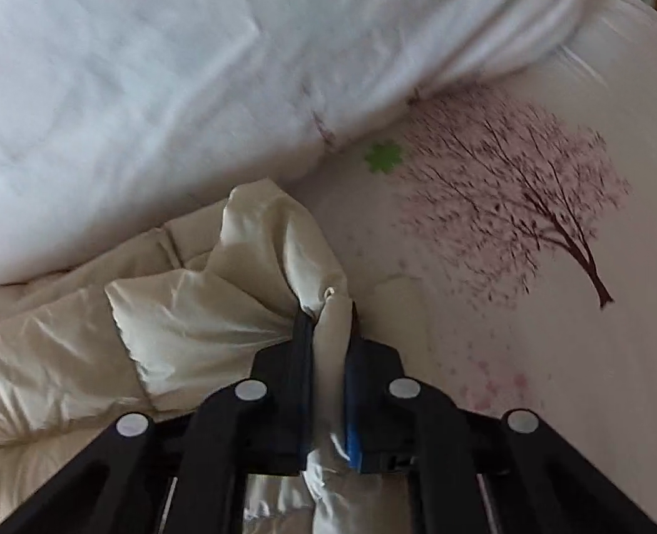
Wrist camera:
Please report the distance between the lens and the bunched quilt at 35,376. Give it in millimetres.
131 mm

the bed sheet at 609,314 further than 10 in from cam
no

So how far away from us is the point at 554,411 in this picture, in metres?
0.120 m

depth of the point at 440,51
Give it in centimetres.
12.0 cm

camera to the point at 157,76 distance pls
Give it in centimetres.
8.9 cm

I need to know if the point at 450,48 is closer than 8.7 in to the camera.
yes

